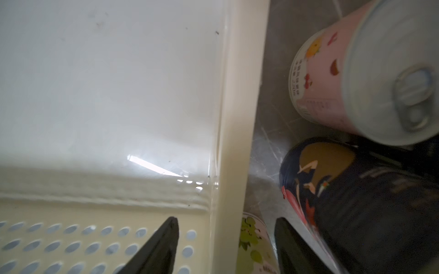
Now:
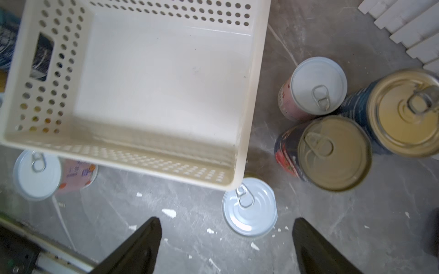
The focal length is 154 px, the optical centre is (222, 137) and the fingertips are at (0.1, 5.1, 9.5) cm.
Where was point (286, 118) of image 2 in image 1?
[305, 119]
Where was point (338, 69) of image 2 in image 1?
out of view
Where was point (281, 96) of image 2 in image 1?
[301, 80]
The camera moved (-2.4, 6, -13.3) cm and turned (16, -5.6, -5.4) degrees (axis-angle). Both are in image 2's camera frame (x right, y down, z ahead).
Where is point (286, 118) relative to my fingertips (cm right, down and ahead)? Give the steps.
Same point in image 1: (305, 119)
Lens distortion: small
Without the rotation = (305, 119) rotated by (-16, 5.6, 5.4) degrees = (326, 172)
Parallax in y = 172 - 118 = 54 px
Pixels from centre = 172 - 137 = 35 px
Depth = (focal length * move down - pixels from centre * move ahead) / parallax = (154 * 6 - 35 * (-13.3)) / 54 = (924 - (-465.5)) / 54 = 1389.5 / 54 = 25.7 cm
Right of the camera ≈ 10.8 cm
Down from the camera ≈ -3.0 cm
Offset = (right, down, depth) - fingertips = (10.8, -3.0, 25.7) - (0.1, 5.1, 9.5) = (10.7, -8.1, 16.2) cm
Between the fingers? no
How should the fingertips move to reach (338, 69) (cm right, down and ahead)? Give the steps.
Same point in image 1: out of view, so can't triangulate
Depth by eye ≈ 20.1 cm
Right of the camera ≈ 15.2 cm
Down from the camera ≈ -8.3 cm
Offset = (right, down, depth) - fingertips = (15.2, -8.3, 20.1) - (0.1, 5.1, 9.5) = (15.1, -13.4, 10.6) cm
Between the fingers? no
